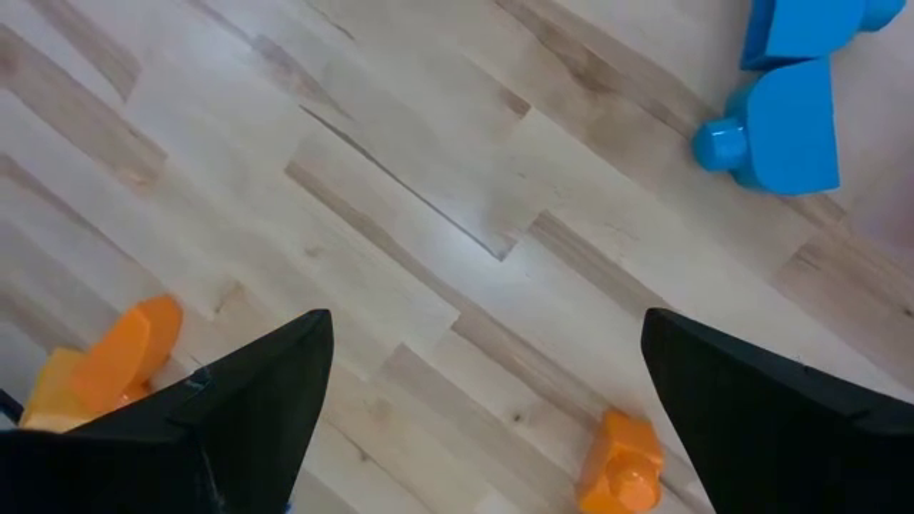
<question>In the photo, does the blue block at <769, 143> lie right or left of the small orange block at <623, 464>?</question>
<answer>right</answer>
<question>In the camera frame, which vertical direction should the end effector take to move toward the blue block at <769, 143>: up or down?</question>
<answer>up</answer>
<question>If the goal is to widen the gap to the small orange block at <623, 464>, should the gripper travel up or down in the image?</question>
<answer>up</answer>
